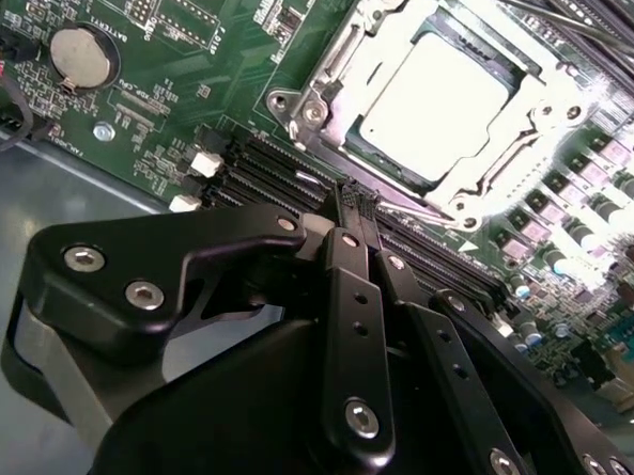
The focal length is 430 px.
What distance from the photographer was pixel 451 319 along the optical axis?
0.367 ft

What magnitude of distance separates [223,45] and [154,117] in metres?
0.04

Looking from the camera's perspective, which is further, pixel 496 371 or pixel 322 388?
pixel 496 371

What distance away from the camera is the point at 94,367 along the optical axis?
0.221 feet

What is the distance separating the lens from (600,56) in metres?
0.14

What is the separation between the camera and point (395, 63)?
14.2 cm

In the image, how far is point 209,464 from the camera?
5.7 cm

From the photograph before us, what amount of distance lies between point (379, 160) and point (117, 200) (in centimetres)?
10.5

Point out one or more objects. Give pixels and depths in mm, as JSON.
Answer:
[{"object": "cpu cover", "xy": [333, 70], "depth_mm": 143}]

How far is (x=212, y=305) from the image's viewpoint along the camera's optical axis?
0.10 metres

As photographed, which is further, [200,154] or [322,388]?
[200,154]

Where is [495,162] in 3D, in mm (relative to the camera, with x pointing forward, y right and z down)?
(163, 69, -29)

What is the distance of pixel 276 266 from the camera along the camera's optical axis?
0.11m

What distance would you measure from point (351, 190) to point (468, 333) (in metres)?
0.07

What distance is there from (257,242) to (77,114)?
0.11 m

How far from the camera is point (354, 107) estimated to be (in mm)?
148

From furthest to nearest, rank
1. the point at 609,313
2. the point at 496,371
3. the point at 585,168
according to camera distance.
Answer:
the point at 609,313 > the point at 585,168 > the point at 496,371

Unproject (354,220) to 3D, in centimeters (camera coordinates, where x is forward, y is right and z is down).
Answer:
(13.9, 1.2, -0.6)
